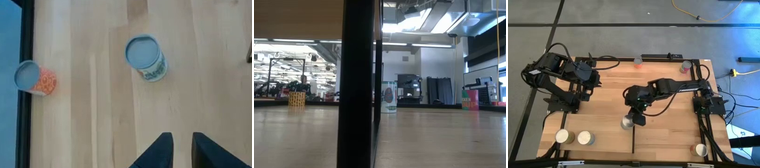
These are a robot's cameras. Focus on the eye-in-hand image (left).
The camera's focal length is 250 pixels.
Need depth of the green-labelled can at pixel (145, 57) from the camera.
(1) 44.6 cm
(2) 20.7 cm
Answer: (1)
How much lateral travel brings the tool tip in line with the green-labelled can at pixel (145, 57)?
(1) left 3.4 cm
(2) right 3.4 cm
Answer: (1)
